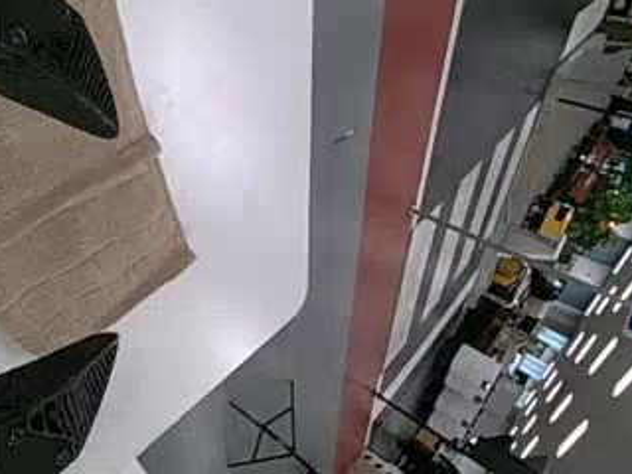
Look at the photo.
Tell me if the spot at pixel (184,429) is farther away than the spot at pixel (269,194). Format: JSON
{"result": true}

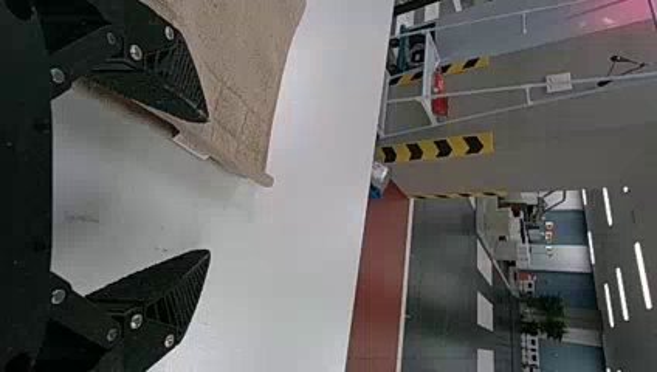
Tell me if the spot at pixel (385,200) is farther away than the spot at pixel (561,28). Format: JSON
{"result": true}

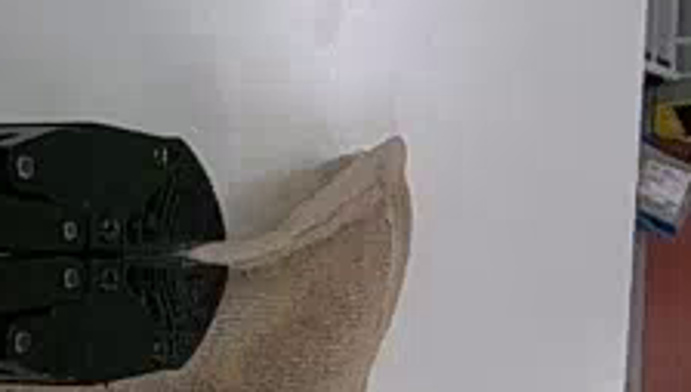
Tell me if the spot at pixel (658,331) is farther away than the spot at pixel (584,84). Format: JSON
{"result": true}

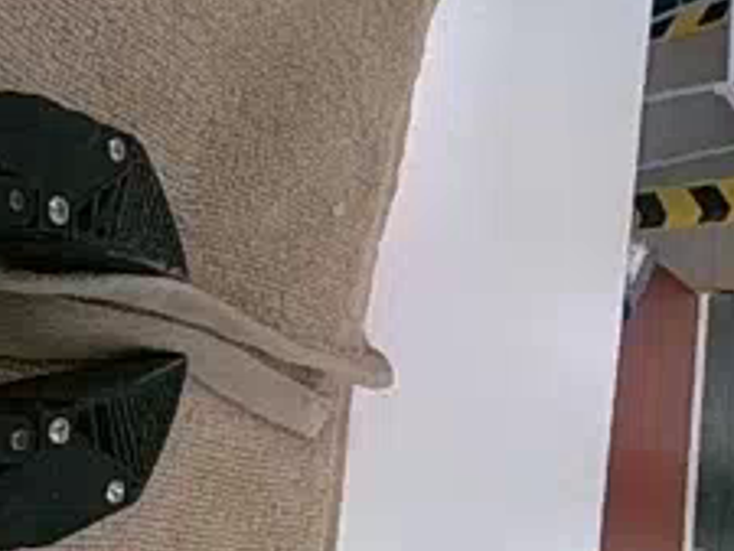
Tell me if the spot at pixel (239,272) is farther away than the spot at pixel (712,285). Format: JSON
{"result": false}

